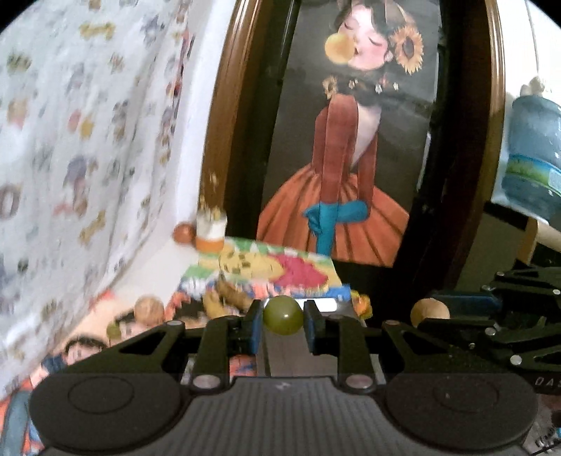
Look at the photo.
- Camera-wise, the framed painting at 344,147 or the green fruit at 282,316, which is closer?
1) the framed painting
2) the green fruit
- 2)
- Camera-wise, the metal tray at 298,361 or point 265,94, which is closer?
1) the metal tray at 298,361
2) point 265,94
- 1)
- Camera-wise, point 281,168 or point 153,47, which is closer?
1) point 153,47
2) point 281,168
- 1)
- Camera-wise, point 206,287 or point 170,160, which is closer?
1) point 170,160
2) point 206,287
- 2)
